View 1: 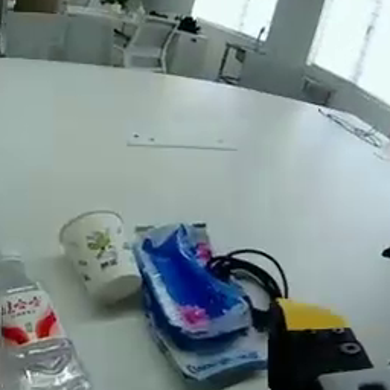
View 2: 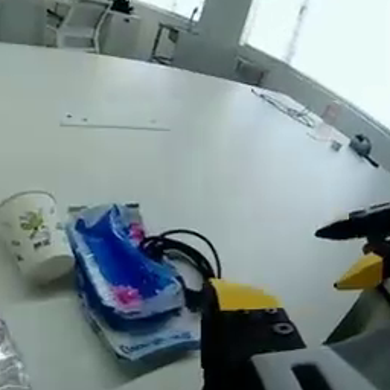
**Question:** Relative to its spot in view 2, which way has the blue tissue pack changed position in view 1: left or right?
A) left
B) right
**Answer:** B) right

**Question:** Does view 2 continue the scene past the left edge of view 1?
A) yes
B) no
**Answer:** B) no

